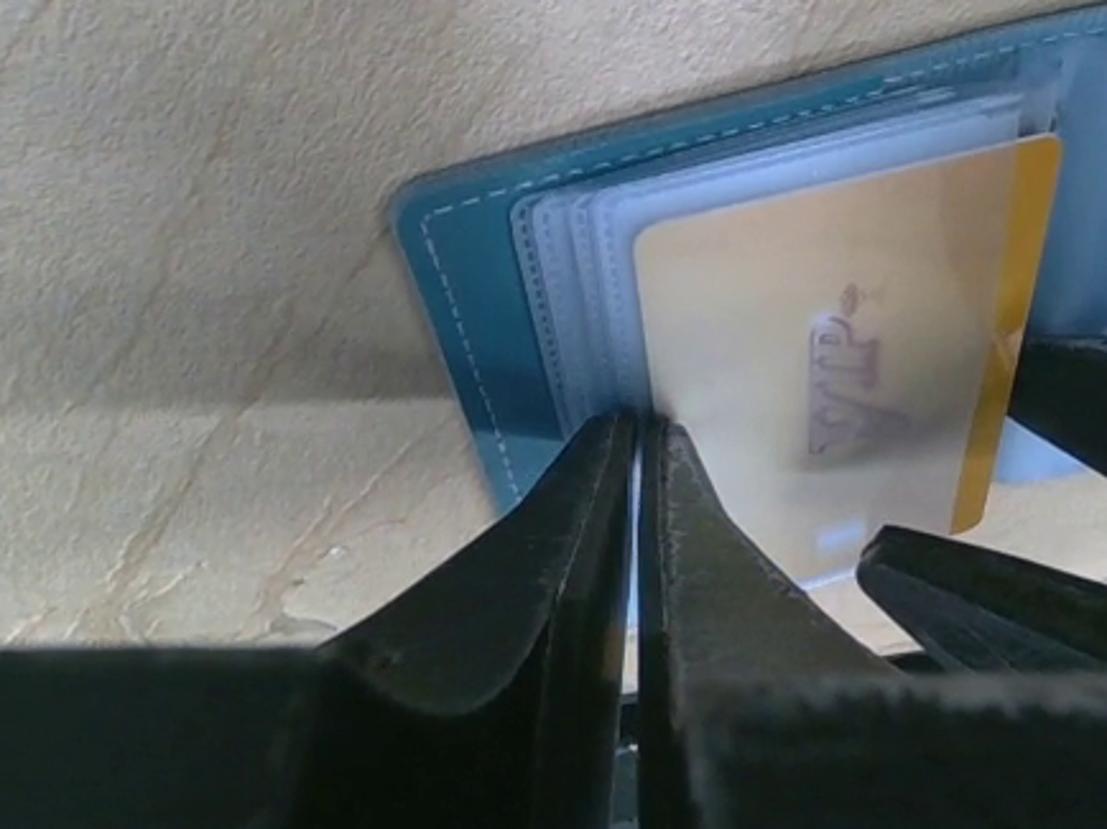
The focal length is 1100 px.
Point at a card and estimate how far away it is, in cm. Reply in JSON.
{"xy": [832, 294], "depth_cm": 14.0}
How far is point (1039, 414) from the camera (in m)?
0.17
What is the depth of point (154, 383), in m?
0.13
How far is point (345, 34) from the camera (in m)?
0.10
